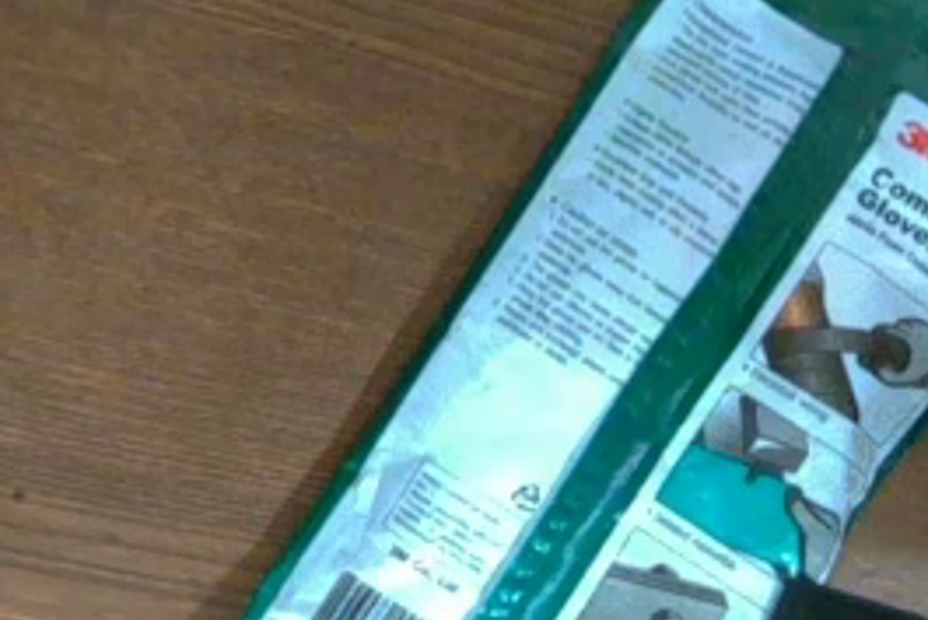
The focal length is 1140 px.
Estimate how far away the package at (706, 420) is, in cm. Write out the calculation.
Actual span ≈ 12.5 cm
Opposite edges: (481, 267), (851, 520)
Apparent span = √((851 - 481)² + (520 - 267)²) = 448 px
Depth = focal length · actual span / apparent span = 1140 · 12.5 / 448 = 31.8 cm
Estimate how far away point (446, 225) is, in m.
0.328
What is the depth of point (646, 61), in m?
0.324
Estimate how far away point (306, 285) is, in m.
0.326
